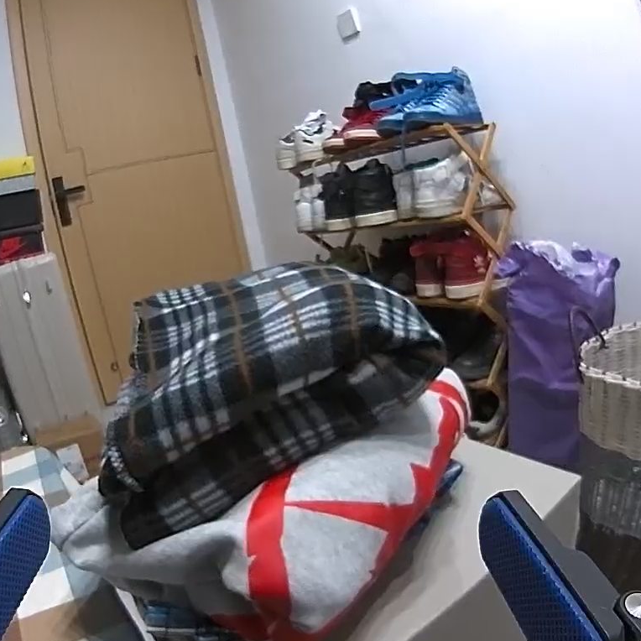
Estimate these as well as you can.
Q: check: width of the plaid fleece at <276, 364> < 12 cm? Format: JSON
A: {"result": false}
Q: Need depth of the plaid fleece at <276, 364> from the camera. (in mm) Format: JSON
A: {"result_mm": 314}
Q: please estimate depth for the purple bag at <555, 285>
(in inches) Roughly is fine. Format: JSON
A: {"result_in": 37}
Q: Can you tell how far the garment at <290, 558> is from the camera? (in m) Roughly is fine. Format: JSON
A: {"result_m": 0.26}
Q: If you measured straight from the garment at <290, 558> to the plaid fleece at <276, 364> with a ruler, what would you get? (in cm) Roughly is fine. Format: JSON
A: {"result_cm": 11}
